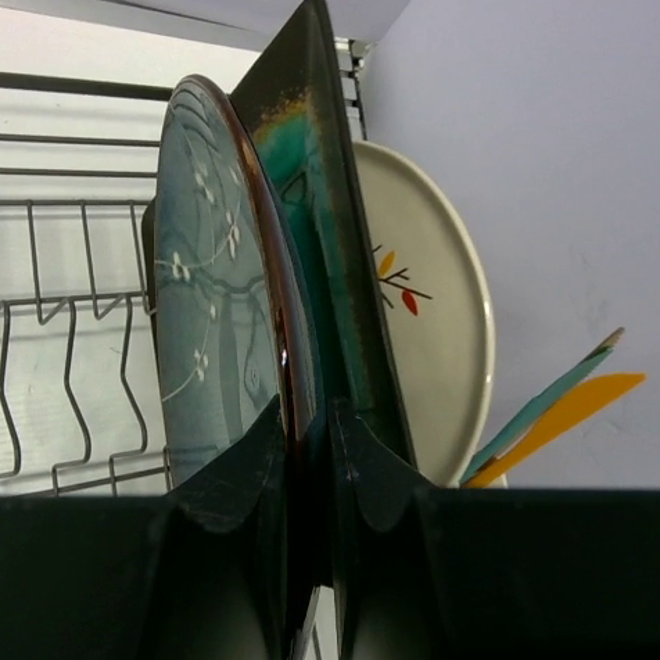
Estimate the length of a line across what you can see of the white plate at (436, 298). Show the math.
Actual span ~ 13.0 cm
Edges: (407, 160), (468, 459)
Span in pixels = sqrt((468 - 407)**2 + (459 - 160)**2) = 305 px
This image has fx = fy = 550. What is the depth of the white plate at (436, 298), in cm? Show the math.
Distance = focal length * actual span / span in pixels = 550 * 13.0 / 305 = 23.4 cm
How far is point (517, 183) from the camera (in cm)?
36.3
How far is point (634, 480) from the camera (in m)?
0.296
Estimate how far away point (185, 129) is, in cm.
19.2
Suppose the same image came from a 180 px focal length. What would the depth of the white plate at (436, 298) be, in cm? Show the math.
Distance = focal length * actual span / span in pixels = 180 * 13.0 / 305 = 7.7 cm
